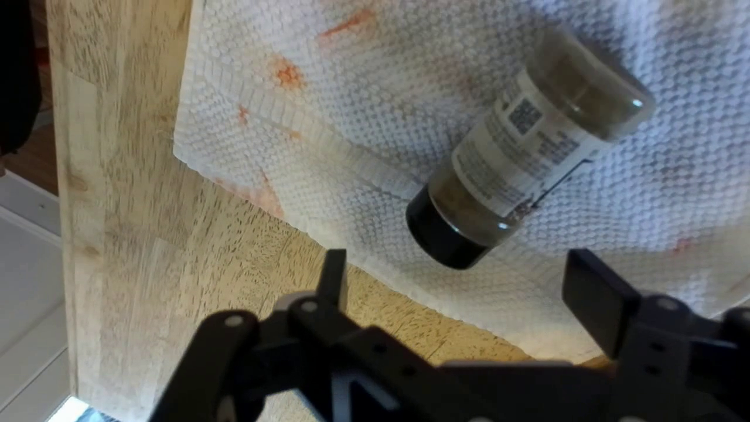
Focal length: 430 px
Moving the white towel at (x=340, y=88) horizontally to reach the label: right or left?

right

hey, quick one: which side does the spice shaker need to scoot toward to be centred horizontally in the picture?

left

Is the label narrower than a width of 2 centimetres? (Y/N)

N

